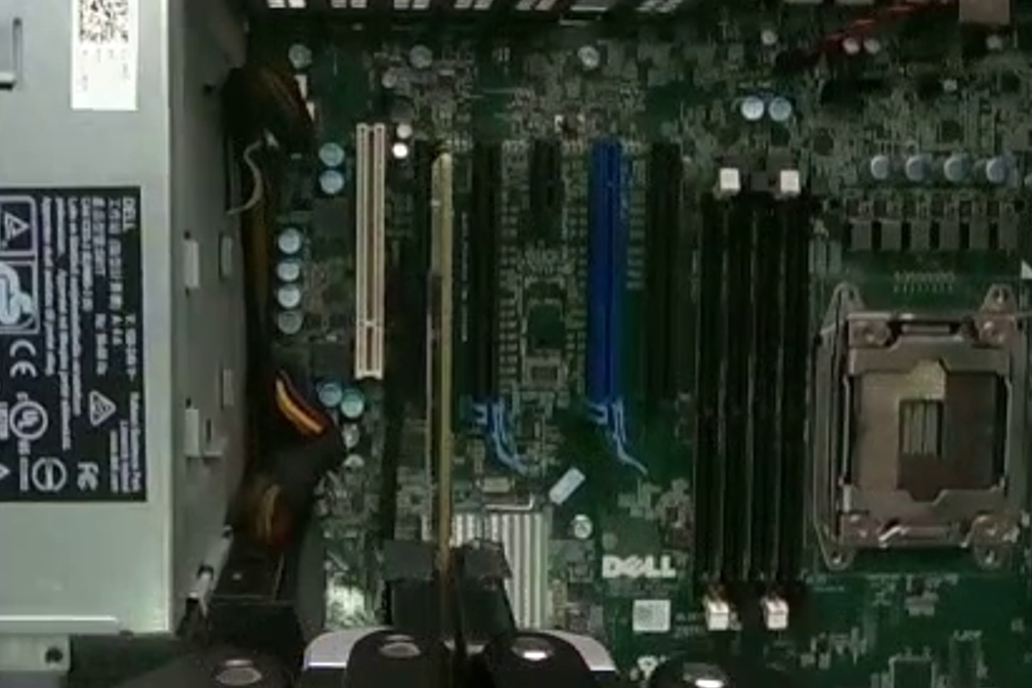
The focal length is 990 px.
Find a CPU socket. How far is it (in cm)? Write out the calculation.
Pixel: (922, 458)
Endpoints: (920, 315), (920, 548)
Span in the image = 548 - 315 = 233 px
True span: about 8.3 cm
Depth = focal length * true span / span in the image = 990 * 8.3 / 233 = 35.3 cm
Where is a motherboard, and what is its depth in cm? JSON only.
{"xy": [689, 312], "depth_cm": 34.8}
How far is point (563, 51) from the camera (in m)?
0.345
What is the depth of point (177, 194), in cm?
20.9
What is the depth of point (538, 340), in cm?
34.9
